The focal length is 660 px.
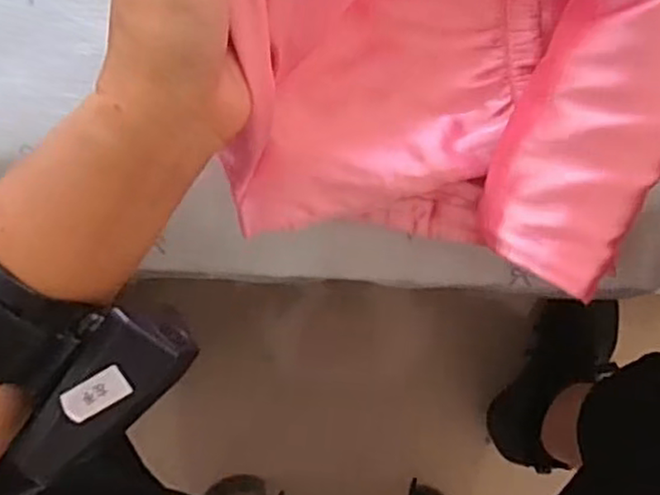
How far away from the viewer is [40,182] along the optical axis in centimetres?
23.6

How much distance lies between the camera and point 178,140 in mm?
253

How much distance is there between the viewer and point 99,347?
0.25 meters

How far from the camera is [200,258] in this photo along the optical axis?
1.182 feet

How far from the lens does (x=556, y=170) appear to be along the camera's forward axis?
28.2 cm

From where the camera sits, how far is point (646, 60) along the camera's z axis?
0.26 metres

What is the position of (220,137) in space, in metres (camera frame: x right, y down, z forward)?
(-0.042, -0.046, 0.265)

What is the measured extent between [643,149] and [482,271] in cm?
12.1

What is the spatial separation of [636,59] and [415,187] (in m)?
0.12

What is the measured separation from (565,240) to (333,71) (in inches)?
5.52

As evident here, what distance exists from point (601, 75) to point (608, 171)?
42 mm

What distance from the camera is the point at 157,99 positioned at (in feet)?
0.78

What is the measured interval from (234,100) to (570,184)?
148 mm

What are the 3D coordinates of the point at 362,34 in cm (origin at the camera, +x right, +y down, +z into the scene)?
(1.8, -11.2, 33.1)

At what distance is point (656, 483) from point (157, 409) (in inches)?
19.35

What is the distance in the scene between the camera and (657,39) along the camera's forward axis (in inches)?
9.91

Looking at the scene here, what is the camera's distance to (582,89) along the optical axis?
0.27 metres

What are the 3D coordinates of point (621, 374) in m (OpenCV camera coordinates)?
(0.238, 0.100, 0.532)
